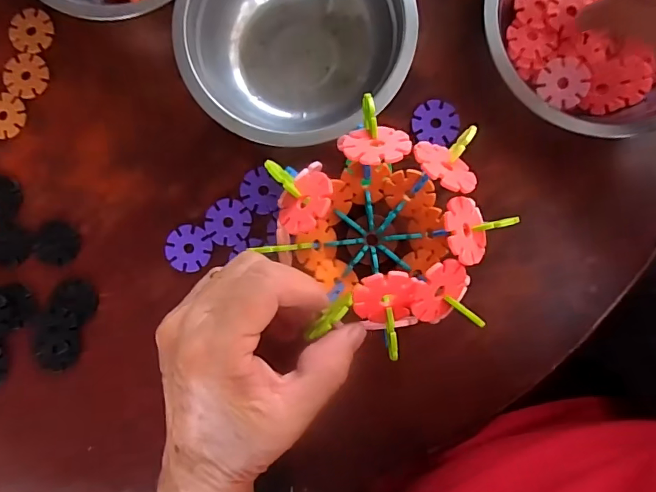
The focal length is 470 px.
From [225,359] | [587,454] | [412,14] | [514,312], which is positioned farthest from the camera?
[514,312]

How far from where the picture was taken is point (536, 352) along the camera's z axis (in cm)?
31.1

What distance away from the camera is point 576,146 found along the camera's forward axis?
1.046 feet

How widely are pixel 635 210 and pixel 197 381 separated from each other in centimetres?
29.8

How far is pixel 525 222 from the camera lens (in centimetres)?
32.1

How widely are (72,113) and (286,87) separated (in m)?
0.152

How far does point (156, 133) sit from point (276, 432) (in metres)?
0.224

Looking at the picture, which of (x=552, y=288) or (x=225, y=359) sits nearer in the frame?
(x=225, y=359)

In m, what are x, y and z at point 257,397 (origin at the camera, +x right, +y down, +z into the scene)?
(-0.030, 0.064, 0.198)

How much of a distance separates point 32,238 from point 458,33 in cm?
32.6

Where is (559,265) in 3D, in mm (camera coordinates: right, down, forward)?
(157, 13, 317)

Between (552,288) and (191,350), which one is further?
(552,288)

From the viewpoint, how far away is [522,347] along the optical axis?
1.025 feet

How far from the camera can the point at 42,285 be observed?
31.8 cm

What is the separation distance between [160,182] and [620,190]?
1.029 ft

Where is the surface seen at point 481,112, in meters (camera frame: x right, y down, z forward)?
(0.107, -0.093, 0.325)

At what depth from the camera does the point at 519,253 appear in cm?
32.0

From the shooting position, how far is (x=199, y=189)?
1.053 ft

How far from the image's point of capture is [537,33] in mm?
307

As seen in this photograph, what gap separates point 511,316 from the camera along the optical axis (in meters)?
0.316

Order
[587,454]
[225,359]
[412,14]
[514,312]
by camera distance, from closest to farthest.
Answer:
1. [225,359]
2. [587,454]
3. [412,14]
4. [514,312]

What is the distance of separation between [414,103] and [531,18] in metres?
0.091

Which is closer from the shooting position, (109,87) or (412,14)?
(412,14)
